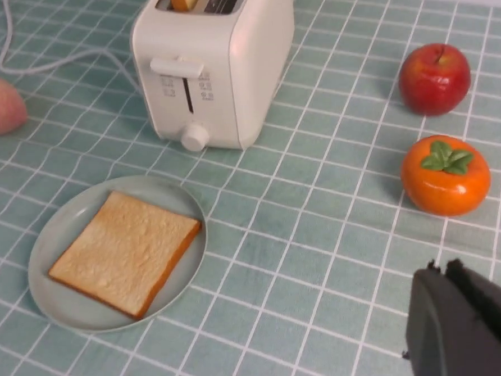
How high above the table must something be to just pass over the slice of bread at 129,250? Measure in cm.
about 2.2 cm
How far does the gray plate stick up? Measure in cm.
about 1.7 cm
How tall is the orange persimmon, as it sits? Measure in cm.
about 5.8 cm
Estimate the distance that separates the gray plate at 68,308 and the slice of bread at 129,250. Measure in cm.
about 7.9 cm
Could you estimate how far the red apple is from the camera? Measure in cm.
about 57.3 cm
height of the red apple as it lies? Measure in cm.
about 7.2 cm
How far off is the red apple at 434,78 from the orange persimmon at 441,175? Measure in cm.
about 13.7 cm
